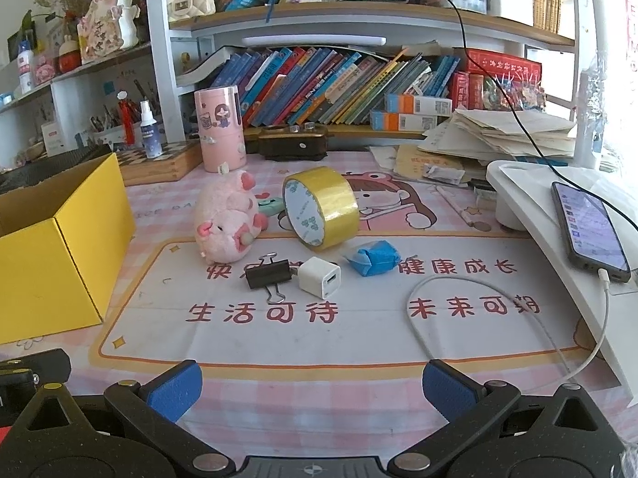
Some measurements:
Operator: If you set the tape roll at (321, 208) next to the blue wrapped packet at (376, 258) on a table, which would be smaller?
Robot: The blue wrapped packet
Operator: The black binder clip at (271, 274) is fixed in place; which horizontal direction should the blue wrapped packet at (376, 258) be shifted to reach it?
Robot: Left
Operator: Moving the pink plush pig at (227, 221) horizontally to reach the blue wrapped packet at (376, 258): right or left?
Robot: Right
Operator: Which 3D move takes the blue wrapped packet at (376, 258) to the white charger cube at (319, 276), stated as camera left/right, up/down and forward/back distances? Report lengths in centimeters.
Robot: 6cm to the left, 2cm down, 3cm back
